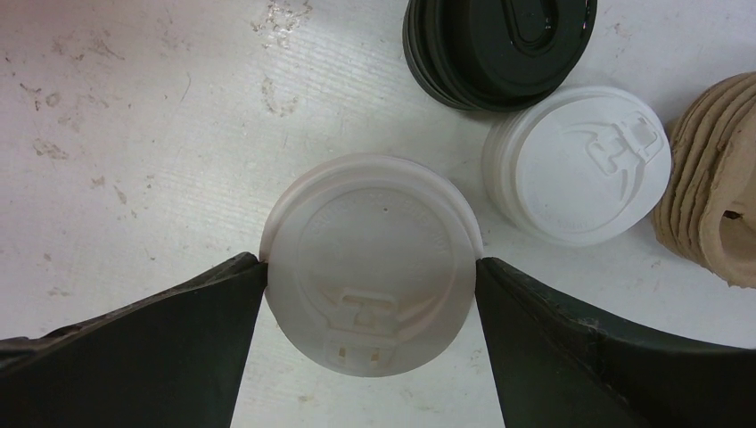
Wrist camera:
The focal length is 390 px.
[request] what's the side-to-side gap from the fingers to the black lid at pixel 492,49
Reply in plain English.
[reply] About 5.5 cm right.
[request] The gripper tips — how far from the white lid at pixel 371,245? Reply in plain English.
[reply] About 1.0 cm straight-line.
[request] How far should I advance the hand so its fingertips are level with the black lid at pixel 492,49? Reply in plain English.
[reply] About 8.3 cm.
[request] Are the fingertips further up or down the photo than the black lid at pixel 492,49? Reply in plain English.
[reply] In the photo, the fingertips appear further down.
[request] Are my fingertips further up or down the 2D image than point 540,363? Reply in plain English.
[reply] The fingertips are further up in the 2D image.
